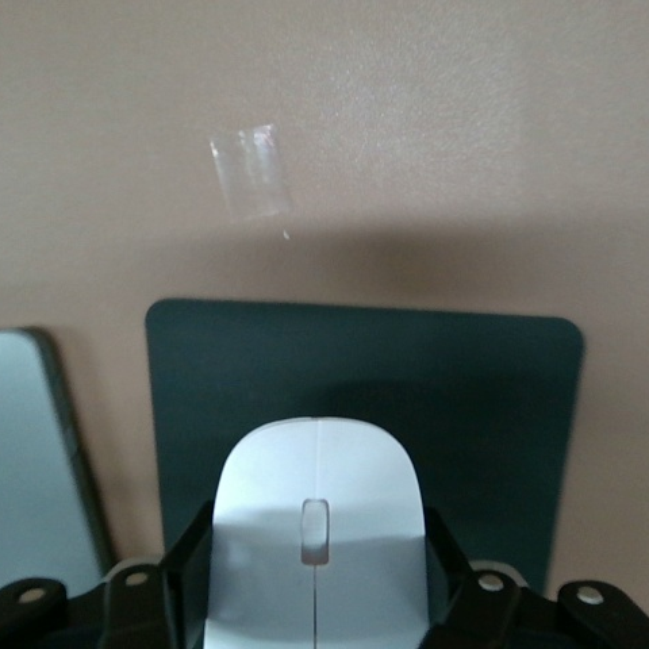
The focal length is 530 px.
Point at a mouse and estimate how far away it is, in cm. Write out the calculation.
Position in the image: (319, 534)
Edges: (212, 533), (423, 533)
Size in the image = 423 - 212 = 211 px
True size: about 5.6 cm
Distance = focal length * true size / size in the image = 530 * 5.6 / 211 = 14.1 cm
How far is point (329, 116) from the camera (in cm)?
17.4
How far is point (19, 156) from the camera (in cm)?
18.8
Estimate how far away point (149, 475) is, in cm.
21.7
